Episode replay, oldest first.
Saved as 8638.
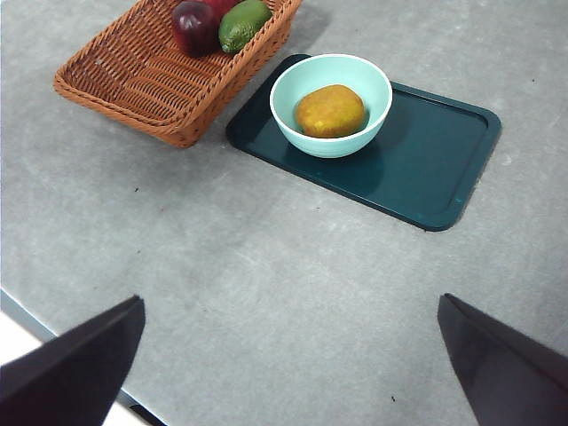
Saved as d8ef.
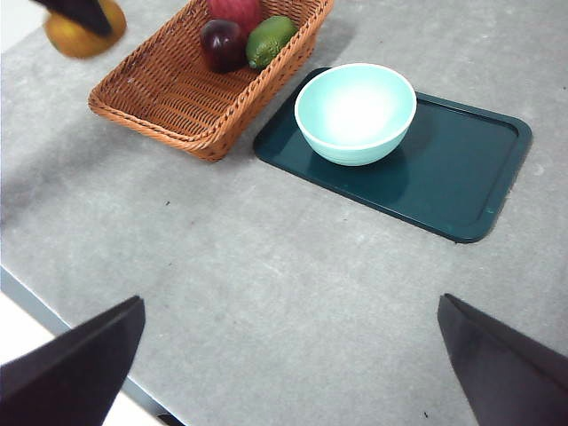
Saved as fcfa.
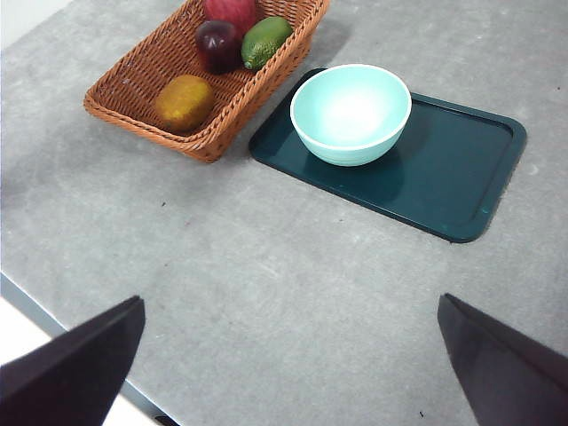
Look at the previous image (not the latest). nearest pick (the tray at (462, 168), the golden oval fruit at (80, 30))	the golden oval fruit
